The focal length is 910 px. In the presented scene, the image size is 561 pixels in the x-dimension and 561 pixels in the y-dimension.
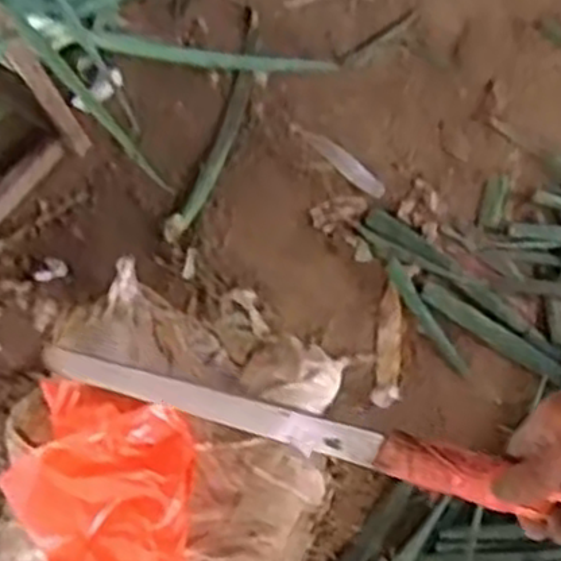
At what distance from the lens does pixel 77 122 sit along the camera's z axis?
1.27 m

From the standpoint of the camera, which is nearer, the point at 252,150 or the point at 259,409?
the point at 259,409

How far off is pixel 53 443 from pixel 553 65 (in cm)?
84.9

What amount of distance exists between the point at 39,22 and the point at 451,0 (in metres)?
0.56

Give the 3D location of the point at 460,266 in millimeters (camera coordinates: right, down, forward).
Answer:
(235, -19, 1181)

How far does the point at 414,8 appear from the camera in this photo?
134.8 cm

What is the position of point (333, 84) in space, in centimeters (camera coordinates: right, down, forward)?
(7.8, -27.4, 132.7)

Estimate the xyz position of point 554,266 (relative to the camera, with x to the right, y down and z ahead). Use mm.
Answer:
(354, -19, 1160)

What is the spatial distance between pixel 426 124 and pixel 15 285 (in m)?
0.60

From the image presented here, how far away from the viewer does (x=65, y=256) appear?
126.7 cm

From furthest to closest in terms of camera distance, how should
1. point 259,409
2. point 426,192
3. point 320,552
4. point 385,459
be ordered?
point 426,192 → point 320,552 → point 259,409 → point 385,459

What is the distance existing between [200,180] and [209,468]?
20.41 inches

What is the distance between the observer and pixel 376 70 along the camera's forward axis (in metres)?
1.32

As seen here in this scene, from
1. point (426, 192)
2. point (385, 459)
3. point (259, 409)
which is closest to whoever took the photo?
point (385, 459)

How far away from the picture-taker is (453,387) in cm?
113.3

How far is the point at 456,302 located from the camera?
1.16 m

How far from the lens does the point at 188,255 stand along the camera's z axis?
4.100 ft

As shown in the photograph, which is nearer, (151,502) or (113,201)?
(151,502)

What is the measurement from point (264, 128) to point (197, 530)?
0.64m

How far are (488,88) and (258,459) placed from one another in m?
0.68

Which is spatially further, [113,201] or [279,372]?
[113,201]

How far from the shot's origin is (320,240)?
1248mm

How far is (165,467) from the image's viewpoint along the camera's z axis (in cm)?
88.5
